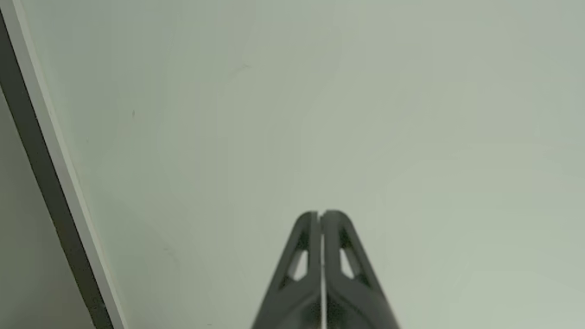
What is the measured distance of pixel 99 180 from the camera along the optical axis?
750mm

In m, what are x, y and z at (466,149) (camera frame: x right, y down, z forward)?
(0.282, -0.024, 0.675)

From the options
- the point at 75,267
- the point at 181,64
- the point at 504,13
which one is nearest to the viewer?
the point at 504,13

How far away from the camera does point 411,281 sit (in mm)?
807

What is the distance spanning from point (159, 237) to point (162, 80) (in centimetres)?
30.4

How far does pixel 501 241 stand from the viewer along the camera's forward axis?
0.75 meters

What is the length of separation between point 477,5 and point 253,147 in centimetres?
38.9

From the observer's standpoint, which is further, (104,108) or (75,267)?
(75,267)

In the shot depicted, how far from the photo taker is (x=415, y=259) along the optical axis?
0.78m

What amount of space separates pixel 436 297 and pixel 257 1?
638 millimetres

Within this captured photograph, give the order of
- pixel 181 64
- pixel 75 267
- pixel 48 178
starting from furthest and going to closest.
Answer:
1. pixel 75 267
2. pixel 48 178
3. pixel 181 64

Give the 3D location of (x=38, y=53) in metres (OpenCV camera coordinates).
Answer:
(-0.380, -0.166, 0.651)

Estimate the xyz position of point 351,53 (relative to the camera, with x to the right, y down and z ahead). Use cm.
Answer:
(8.6, -16.0, 62.1)

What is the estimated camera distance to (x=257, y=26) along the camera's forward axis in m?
0.61

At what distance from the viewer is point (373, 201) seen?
732 mm

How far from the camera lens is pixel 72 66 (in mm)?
658

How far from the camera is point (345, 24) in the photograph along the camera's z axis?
0.60 m

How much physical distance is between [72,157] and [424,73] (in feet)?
1.94

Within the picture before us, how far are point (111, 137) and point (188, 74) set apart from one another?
0.18 meters

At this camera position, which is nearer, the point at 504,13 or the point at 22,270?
the point at 504,13

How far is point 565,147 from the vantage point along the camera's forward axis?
65.8 centimetres

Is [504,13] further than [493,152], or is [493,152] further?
[493,152]

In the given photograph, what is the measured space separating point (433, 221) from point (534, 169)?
0.19 metres
